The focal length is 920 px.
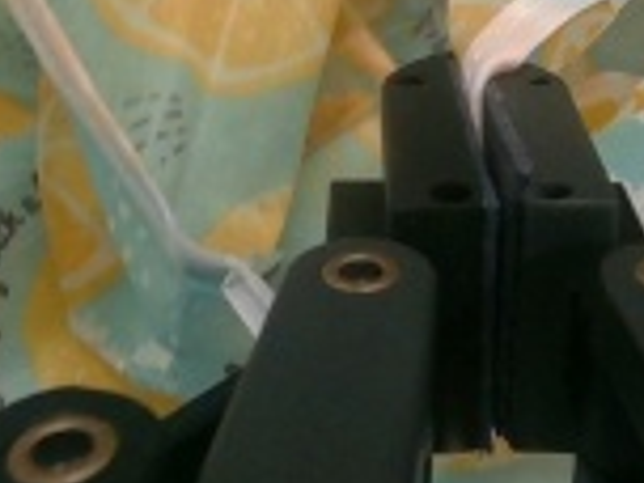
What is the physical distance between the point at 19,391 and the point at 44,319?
0.039 feet

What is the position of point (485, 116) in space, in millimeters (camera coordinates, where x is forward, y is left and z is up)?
(106, -19, 15)

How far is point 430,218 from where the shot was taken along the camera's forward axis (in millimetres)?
85

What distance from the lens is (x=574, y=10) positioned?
0.423ft

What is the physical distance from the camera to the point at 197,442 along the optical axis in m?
0.07

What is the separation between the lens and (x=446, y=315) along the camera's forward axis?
8.7cm

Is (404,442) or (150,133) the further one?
(150,133)

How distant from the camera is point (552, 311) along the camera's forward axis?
0.09 meters

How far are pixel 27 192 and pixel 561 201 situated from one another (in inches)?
4.11

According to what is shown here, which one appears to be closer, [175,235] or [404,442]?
[404,442]

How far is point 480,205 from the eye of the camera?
0.277ft

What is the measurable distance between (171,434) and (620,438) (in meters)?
0.04

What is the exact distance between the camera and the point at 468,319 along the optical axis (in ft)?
0.29

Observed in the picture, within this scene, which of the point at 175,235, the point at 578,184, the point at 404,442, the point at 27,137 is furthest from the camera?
the point at 27,137

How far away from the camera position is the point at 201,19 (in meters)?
0.14

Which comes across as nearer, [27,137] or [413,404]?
[413,404]

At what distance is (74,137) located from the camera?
0.14 metres

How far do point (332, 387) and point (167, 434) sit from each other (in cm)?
1.2

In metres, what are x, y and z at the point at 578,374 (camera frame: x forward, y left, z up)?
(0.084, -0.024, -0.012)

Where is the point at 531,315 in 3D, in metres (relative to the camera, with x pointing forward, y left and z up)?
(0.085, -0.020, -0.007)

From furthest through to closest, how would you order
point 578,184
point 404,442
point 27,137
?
point 27,137
point 578,184
point 404,442

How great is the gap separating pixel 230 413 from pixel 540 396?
36 mm
